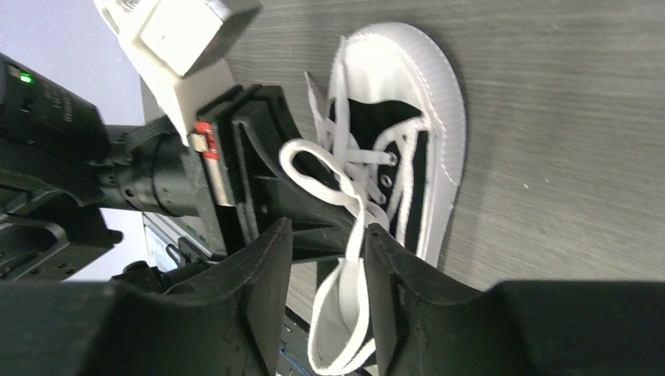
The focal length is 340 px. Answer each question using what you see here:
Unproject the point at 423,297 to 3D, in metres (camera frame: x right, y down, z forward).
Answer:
(0.017, 0.021, 0.065)

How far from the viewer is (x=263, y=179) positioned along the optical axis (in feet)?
0.617

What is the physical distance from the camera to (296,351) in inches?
16.27

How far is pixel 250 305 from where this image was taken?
0.075 m

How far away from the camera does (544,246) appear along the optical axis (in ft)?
0.658

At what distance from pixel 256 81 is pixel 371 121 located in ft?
0.628

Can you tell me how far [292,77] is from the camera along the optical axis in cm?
32.3

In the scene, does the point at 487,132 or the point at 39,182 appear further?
the point at 487,132

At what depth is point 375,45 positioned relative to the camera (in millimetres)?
207

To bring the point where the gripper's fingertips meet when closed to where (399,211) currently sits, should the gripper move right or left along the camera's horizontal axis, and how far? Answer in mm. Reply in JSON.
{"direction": "right", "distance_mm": 44}

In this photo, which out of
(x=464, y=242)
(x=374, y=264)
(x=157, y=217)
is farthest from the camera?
(x=157, y=217)

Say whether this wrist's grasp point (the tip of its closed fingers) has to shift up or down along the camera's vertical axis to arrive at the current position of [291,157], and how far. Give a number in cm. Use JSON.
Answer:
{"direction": "up", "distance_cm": 3.4}

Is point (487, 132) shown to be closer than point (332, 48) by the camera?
Yes

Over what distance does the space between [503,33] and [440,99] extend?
0.164ft

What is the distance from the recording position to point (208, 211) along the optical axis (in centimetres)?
18.2

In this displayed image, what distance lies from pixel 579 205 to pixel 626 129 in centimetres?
4.4

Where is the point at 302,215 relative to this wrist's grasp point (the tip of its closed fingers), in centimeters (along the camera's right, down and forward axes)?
(-1.6, -0.1, 5.3)

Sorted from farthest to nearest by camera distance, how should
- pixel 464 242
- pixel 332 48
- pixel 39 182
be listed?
1. pixel 332 48
2. pixel 464 242
3. pixel 39 182

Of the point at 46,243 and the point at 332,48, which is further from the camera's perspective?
the point at 332,48

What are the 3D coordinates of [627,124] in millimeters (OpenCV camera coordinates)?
(143, -32, 163)

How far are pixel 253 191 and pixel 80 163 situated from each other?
0.092m

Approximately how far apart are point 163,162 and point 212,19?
90 mm

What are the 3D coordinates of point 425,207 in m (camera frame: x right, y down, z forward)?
(0.056, 0.011, 0.209)

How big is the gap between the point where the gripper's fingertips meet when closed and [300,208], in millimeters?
54

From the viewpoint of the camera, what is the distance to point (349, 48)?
0.721 ft

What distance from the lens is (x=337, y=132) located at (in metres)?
0.235

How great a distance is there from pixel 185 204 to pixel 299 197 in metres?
0.066
